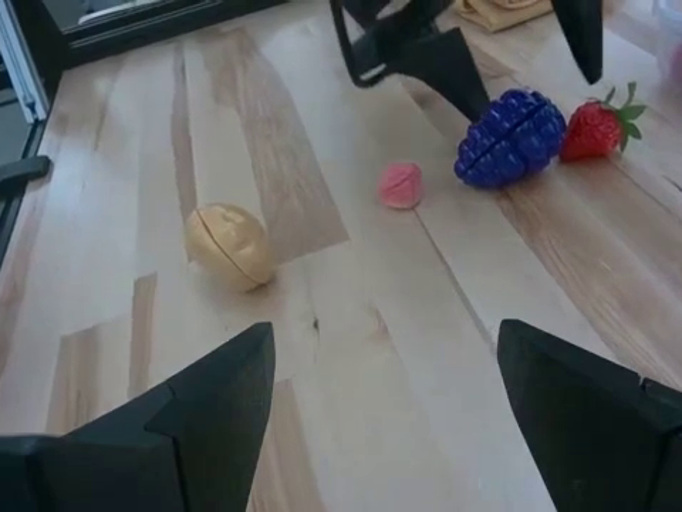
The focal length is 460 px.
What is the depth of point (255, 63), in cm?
45.4
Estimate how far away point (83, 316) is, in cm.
27.4
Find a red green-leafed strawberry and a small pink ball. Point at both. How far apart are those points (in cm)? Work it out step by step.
Red green-leafed strawberry: pixel (603, 128), depth ≈ 26.7 cm
Small pink ball: pixel (401, 189), depth ≈ 27.5 cm
Offset in the image plane ≈ 12.2 cm
Depth offset = 27.5 − 26.7 = 0.8 cm
Distance = √(offset in the image plane² + depth offset²) = √(12.2² + 0.8²) = 12.2 cm
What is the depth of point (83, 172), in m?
0.381
